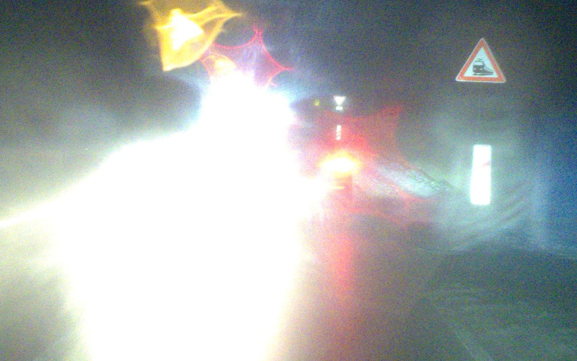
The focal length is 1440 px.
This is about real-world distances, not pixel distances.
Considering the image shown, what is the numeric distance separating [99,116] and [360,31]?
1462 inches

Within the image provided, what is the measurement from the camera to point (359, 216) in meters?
24.7

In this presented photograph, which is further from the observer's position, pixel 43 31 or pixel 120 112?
pixel 120 112

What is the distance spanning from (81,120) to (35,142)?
35754 mm

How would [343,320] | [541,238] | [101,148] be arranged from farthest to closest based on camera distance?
[101,148] → [541,238] → [343,320]

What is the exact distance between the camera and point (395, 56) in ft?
80.6

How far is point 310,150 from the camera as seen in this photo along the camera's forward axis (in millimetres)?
24719

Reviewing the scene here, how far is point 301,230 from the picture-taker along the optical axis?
81.3 ft

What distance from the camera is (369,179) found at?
24.6 metres

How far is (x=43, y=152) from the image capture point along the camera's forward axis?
81.7 feet

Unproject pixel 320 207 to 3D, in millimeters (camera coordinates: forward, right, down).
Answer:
(24663, 537, 449)

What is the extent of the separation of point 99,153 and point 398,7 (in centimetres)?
3733

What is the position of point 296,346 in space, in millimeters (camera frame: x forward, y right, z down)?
(10815, 61, 1234)

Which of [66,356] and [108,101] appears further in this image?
[108,101]

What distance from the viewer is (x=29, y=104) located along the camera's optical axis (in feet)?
81.2

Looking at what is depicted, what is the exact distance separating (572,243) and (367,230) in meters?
4.24

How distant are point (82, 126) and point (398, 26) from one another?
3735 cm

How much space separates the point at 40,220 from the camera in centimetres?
2480

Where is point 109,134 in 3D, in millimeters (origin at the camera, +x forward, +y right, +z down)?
(60425, -7464, -1895)

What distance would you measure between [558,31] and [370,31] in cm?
316

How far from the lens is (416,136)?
24.5 meters

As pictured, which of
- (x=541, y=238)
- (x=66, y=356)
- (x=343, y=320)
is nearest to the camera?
(x=66, y=356)

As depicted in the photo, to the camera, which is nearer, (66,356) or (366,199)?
(66,356)
